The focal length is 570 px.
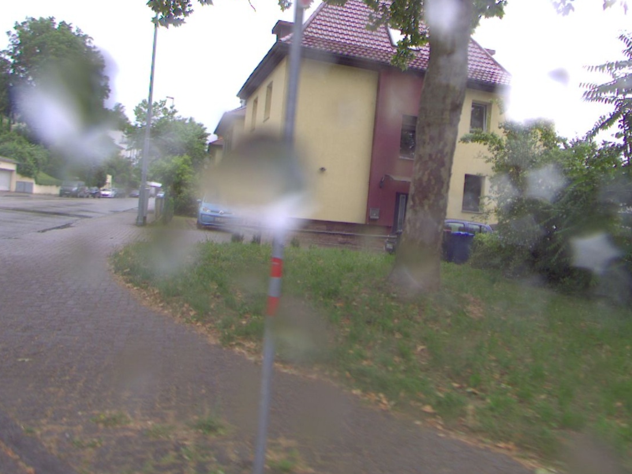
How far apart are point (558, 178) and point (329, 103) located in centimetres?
1137

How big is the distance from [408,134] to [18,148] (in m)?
51.3

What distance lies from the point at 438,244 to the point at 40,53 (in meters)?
86.4

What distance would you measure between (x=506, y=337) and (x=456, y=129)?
264 cm

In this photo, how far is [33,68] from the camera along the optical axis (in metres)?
75.9

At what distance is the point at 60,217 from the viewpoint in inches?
910

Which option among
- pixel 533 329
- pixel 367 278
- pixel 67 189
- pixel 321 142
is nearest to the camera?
pixel 533 329

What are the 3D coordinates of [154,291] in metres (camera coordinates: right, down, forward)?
(-2.02, 0.65, 7.35)

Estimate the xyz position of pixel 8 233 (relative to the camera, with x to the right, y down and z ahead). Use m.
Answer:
(-7.44, -0.09, 14.30)

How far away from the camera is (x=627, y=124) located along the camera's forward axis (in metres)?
10.8

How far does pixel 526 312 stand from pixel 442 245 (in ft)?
4.68

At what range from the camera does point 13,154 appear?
202 ft

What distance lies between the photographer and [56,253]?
10.5 meters

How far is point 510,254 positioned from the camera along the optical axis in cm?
1331

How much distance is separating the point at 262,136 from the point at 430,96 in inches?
726

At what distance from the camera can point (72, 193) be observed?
65.3 m

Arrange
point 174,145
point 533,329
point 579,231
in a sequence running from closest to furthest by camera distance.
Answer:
point 533,329 → point 579,231 → point 174,145

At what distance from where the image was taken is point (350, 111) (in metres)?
21.7

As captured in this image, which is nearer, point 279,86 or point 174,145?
point 279,86

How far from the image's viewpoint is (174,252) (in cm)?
1152

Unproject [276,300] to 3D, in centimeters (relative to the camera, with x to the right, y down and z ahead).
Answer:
(-47, 74, 699)

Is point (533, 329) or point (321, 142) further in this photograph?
point (321, 142)

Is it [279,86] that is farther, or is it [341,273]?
[279,86]
